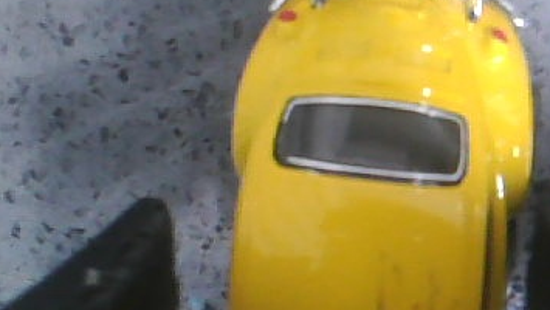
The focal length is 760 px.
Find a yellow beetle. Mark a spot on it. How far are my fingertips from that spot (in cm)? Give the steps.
Where the fingertips would meet: at (342, 286), depth: about 11.6 cm
Yellow beetle: at (383, 117), depth: about 10.2 cm
Forward = object depth - fingertip depth = 10.2 - 11.6 = -1.4 cm
Right of the fingertips: about 0.6 cm
Down from the fingertips: about -2.7 cm
Total distance = sqrt(forward^2 + right^2 + down^2) = sqrt((-1.4)^2 + 0.6^2 + (-2.7)^2) = 3.1 cm
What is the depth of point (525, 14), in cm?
12.7
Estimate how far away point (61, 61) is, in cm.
14.1
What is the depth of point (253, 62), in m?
0.118
